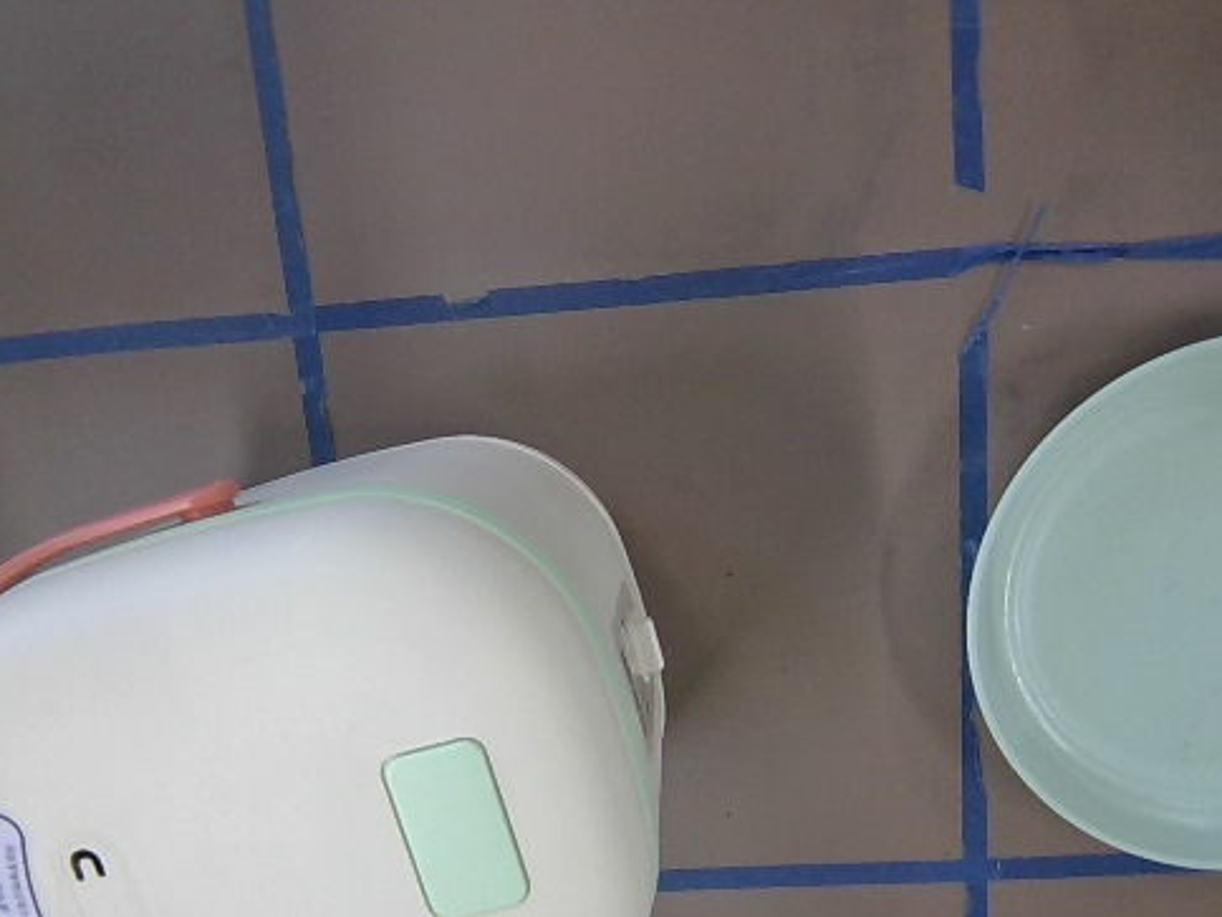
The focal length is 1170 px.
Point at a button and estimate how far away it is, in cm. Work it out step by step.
Location: (443, 784)
Opposite edges: (428, 747), (483, 913)
Size in the image = √((483 − 428)² + (913 − 747)²) = 175 px
Physical size ≈ 4.4 cm
Depth = focal length × physical size ÷ size in the image = 1170 × 4.4 ÷ 175 = 29.4 cm
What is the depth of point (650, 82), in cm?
40.5
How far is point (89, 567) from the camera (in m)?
0.29
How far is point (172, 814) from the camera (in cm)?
28.3
